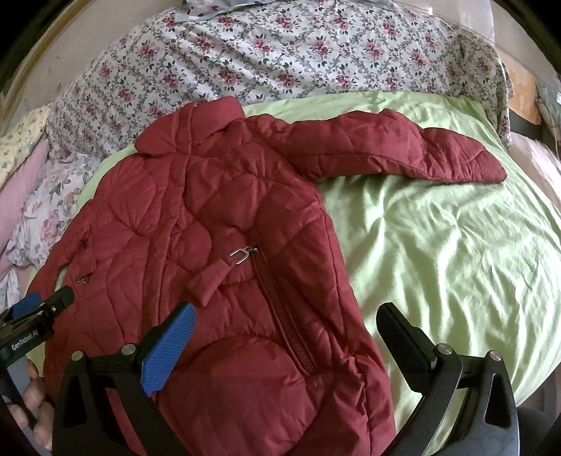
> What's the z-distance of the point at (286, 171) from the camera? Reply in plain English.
Estimated at 26.2 cm.
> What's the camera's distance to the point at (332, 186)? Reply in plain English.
The camera is 28.4 cm from the point at (332, 186).
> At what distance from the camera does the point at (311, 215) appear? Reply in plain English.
20.4 cm or so.
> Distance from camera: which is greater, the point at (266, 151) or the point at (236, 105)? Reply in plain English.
The point at (236, 105) is farther.
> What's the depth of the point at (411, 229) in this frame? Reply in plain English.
Depth: 21.6 cm.
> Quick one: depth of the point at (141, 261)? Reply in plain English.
Looks like 24.1 cm.
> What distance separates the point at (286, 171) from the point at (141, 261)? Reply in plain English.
22.8 cm or so.
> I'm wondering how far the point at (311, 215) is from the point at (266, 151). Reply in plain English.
They're about 13.3 cm apart.
